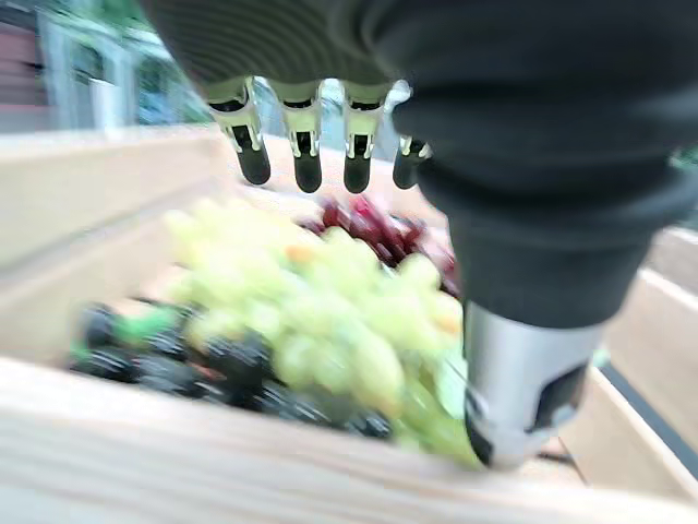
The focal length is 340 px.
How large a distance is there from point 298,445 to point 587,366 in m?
0.065

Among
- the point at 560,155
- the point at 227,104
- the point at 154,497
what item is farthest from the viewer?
the point at 227,104

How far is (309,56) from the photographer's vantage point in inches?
2.91

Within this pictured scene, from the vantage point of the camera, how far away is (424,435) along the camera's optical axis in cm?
14.3

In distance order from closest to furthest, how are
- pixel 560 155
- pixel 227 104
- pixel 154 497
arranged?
pixel 560 155 < pixel 154 497 < pixel 227 104

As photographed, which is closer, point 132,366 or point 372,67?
point 372,67

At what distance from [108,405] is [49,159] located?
0.583ft

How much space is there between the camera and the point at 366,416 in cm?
13.0

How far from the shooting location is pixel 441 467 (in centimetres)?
8.5

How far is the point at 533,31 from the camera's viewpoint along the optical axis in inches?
1.62

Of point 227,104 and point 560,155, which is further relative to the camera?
point 227,104

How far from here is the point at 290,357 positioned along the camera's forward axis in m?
0.138

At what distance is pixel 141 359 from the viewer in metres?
0.147

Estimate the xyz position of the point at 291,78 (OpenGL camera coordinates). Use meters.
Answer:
(-0.016, 0.050, -0.083)

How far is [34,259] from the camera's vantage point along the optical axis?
0.184 metres

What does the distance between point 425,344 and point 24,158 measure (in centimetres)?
21.9

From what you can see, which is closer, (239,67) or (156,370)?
(239,67)

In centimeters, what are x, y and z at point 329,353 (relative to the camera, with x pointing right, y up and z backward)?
(-1.1, -2.9, -13.9)

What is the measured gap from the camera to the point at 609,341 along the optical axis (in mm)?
239

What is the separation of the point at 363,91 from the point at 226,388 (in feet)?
0.403

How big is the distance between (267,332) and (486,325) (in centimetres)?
10.2

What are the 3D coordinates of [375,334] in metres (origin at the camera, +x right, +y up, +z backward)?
(0.008, -0.023, -0.148)

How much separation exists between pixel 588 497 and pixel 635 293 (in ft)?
0.665
